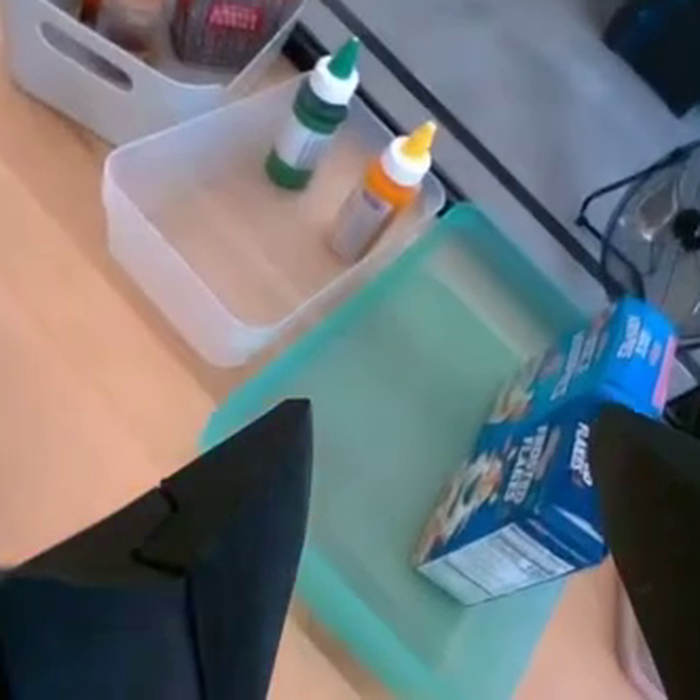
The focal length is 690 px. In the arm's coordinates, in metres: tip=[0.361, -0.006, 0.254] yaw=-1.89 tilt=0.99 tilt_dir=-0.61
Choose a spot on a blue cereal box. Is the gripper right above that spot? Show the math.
Blue cereal box: at (557, 457)
Spot straight below the gripper: (178, 642)
Offset right in the image ≈ 0.140 m
Offset up in the image ≈ 0.073 m
Image right, in the arm's axes = (cos(yaw), sin(yaw)) = (cos(-1.89), sin(-1.89)) = (-0.314, -0.949)
Image up, in the arm's axes = (-sin(yaw), cos(yaw)) = (0.949, -0.314)
Move = offset right * image right + offset up * image up = 0.140 * (-0.314, -0.949) + 0.073 * (0.949, -0.314) = (0.025, -0.156) m
New position = tip + move = (0.361, -0.006) + (0.025, -0.156) = (0.386, -0.162) m
Distance to move = sqrt(0.025^2 + (-0.156)^2) = 0.158 m
Lined up (within 0.02 m)? 0.158 >= 0.02, so no
